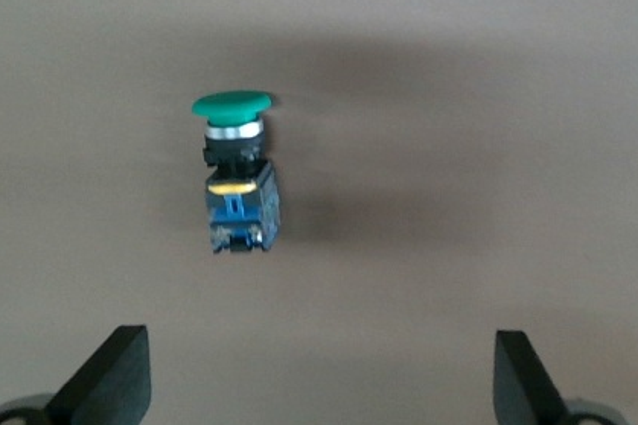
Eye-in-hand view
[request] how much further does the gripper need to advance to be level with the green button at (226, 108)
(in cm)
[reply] 12.5 cm or so.
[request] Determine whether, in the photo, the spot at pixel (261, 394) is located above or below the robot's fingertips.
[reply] In the photo, the spot at pixel (261, 394) is below the robot's fingertips.
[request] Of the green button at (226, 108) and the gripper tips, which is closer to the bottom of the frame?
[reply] The gripper tips are nearer the bottom of the frame than the green button at (226, 108).
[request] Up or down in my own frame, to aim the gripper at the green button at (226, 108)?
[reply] The gripper should go up.
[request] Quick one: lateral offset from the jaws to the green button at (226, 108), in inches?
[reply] Roughly 2.2 in left.
